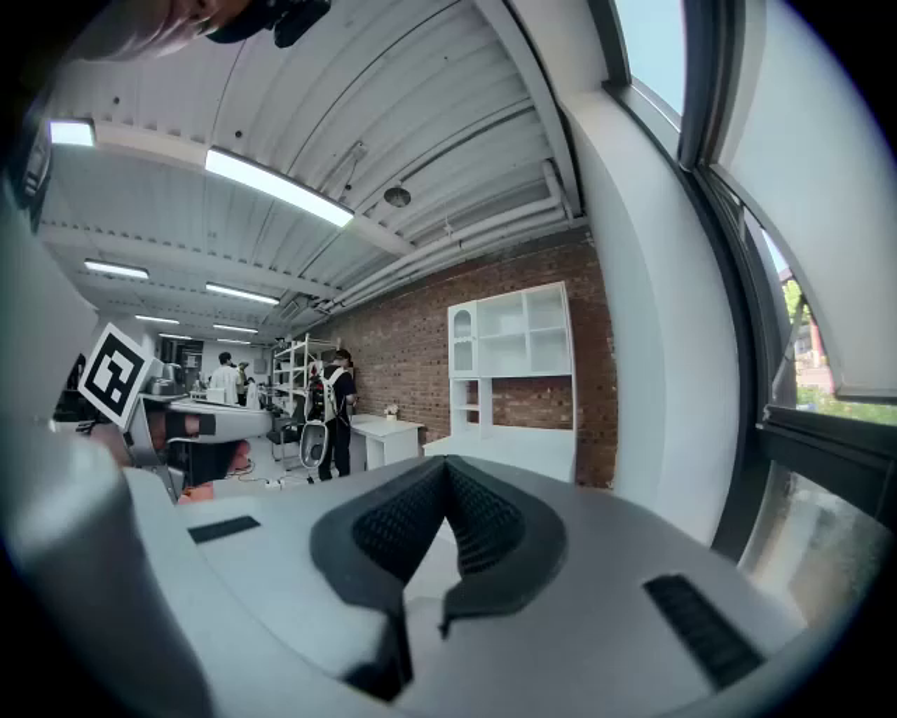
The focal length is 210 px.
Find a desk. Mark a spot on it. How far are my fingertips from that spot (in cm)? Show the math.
Where the fingertips would meet: at (437, 455), depth ≈ 10.7 cm
Desk: at (512, 446), depth ≈ 139.2 cm
Ahead = object depth − fingertip depth = 139.2 − 10.7 = 128.5 cm
Right of the fingertips ≈ 43.7 cm
Down from the fingertips ≈ 58.3 cm
Total distance = √(ahead² + right² + down²) = √(128.5² + 43.7² + 58.3²) = 147.7 cm
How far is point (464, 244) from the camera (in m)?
1.852
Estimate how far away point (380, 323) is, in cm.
294.7
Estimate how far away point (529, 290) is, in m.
1.466
